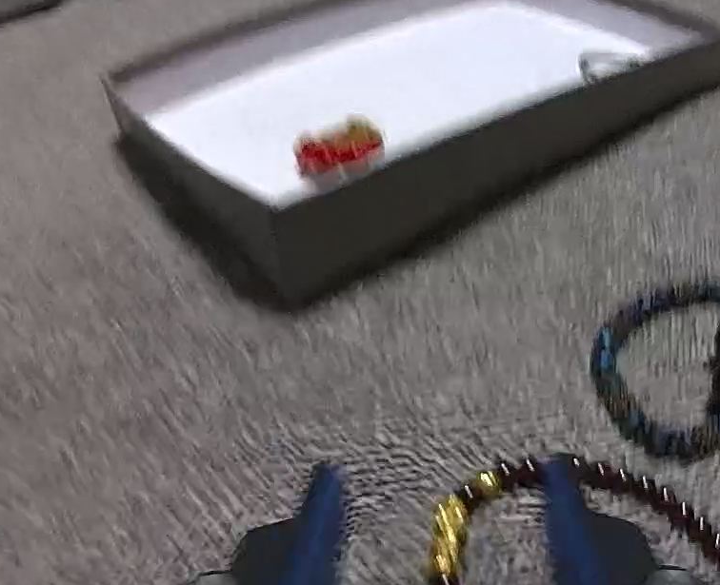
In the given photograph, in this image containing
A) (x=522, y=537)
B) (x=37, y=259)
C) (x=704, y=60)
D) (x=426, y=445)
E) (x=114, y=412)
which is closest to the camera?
(x=522, y=537)

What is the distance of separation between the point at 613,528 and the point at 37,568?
0.429 ft

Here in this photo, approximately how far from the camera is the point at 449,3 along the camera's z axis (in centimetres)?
37.5

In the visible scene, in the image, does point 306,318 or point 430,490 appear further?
point 306,318

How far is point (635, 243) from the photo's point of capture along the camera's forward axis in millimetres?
180

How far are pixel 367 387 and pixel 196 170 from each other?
0.089m

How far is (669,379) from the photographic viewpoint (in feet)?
0.459

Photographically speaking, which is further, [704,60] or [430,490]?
[704,60]

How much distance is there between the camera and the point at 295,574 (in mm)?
83

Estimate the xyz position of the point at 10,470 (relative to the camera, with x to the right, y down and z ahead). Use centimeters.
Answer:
(-10.2, 4.8, 14.2)

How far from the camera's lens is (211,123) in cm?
27.9

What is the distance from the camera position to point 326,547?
9.3 cm

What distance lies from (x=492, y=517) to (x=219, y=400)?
0.077m

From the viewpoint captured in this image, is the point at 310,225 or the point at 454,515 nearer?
the point at 454,515

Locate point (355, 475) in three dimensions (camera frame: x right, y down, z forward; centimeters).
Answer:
(-0.2, 4.1, 12.9)

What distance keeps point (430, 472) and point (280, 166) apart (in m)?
0.154

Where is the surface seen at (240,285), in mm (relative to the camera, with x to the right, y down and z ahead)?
(-38, -2, 186)

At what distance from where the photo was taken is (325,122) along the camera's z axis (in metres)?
0.265

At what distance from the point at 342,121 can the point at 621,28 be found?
208 mm

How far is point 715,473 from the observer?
119 millimetres

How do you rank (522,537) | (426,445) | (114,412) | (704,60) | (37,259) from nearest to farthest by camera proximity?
(522,537), (426,445), (114,412), (37,259), (704,60)

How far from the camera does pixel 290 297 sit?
0.171 m

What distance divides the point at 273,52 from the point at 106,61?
0.161m
